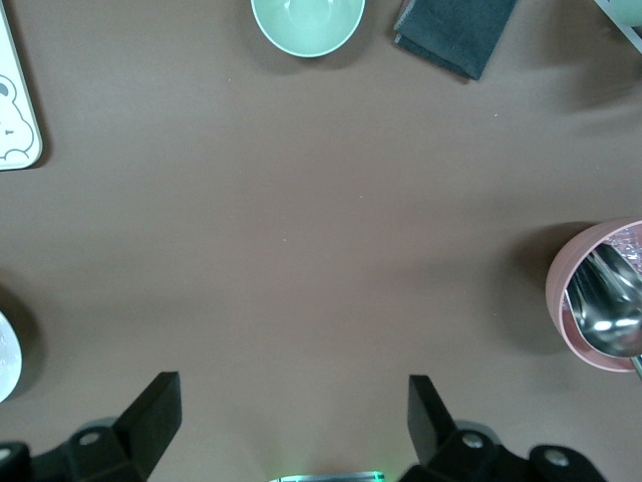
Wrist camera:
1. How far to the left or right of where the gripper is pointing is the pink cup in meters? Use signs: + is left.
-0.308
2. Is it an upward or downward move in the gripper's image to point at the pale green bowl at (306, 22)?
up
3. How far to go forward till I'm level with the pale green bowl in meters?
0.321
